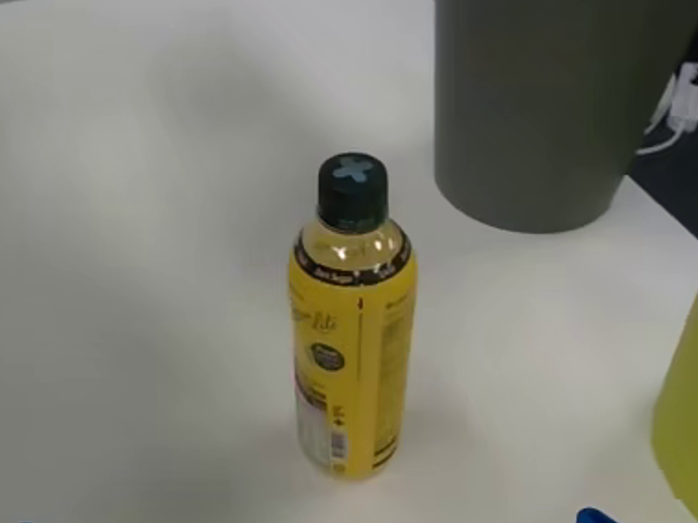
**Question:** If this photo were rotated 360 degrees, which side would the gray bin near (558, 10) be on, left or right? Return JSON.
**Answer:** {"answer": "right"}

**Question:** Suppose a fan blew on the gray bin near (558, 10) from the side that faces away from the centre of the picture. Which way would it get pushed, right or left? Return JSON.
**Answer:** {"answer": "left"}

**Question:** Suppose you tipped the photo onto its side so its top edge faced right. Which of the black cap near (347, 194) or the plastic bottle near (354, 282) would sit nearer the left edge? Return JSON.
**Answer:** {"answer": "the plastic bottle"}

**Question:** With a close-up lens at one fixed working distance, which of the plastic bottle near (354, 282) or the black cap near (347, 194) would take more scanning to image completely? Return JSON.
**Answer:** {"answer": "the plastic bottle"}

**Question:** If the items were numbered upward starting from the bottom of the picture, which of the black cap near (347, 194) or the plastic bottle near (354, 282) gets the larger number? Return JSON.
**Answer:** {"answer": "the black cap"}

